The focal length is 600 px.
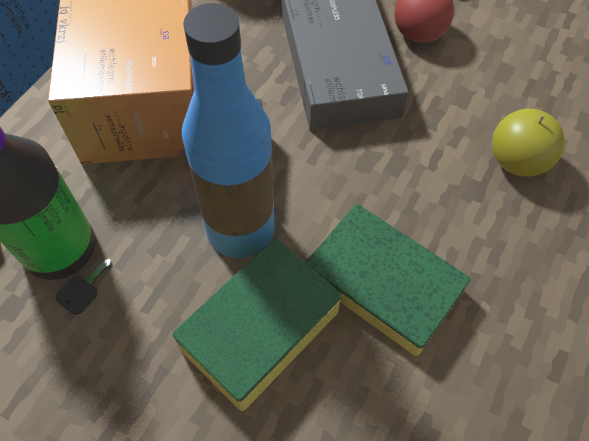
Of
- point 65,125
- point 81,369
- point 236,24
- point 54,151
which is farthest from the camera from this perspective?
point 54,151

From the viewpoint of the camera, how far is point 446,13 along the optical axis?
595mm

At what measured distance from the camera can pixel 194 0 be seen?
663mm

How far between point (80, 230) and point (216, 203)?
0.405ft

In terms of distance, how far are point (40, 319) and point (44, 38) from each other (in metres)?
0.766

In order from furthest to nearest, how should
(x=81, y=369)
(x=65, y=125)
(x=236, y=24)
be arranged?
1. (x=65, y=125)
2. (x=81, y=369)
3. (x=236, y=24)

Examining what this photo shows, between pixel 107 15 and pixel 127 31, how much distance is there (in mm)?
29

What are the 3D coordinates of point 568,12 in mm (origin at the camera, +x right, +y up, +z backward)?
(303, 231, -661)

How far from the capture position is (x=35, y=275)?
1.628ft

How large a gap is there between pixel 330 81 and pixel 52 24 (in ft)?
2.430

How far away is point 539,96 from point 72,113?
1.457 ft

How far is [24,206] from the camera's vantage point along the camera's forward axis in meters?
0.404

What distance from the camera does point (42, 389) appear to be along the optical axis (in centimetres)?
45.3

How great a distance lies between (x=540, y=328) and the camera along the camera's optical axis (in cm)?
48.1

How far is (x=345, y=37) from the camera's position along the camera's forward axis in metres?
0.585

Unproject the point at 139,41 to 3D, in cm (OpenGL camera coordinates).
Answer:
(-13.2, 15.2, -50.8)

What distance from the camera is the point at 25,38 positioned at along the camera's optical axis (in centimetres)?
103.9

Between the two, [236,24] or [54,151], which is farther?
[54,151]

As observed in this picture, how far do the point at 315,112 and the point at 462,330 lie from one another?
233 millimetres

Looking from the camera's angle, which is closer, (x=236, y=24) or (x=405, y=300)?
(x=236, y=24)

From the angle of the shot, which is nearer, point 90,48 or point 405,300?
point 405,300

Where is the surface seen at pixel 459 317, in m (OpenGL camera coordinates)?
(0.134, -0.079, -0.485)

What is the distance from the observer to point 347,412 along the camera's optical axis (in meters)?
0.447
